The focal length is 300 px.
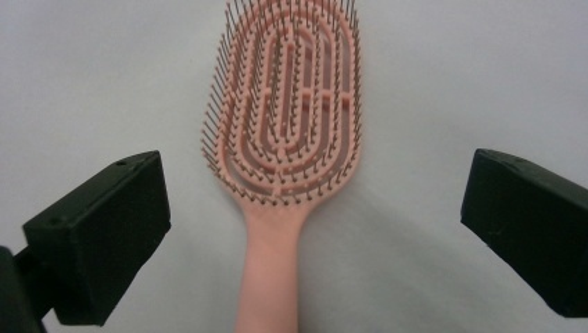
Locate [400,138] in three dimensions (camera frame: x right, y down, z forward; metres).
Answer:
(0.053, -0.014, 0.151)

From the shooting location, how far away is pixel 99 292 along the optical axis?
0.203ft

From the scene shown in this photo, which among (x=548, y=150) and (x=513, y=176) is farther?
(x=548, y=150)

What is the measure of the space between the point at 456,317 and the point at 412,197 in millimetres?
52

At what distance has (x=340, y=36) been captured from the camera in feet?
0.56

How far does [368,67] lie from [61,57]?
0.19 meters

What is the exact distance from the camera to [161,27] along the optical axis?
186 millimetres

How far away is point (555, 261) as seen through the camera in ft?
0.21

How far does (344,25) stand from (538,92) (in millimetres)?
107

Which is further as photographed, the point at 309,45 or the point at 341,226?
the point at 309,45

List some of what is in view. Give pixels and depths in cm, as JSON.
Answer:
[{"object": "hairbrush", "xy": [284, 139], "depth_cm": 15.1}]

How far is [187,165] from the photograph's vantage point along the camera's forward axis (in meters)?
0.16

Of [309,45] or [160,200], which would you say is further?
[309,45]

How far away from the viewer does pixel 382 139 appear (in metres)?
0.15

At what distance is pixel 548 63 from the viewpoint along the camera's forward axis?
0.16 m

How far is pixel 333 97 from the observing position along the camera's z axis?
0.16 metres

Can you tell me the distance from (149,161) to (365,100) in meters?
0.11

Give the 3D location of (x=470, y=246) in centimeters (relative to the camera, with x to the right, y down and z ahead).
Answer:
(7.8, 3.5, 13.2)
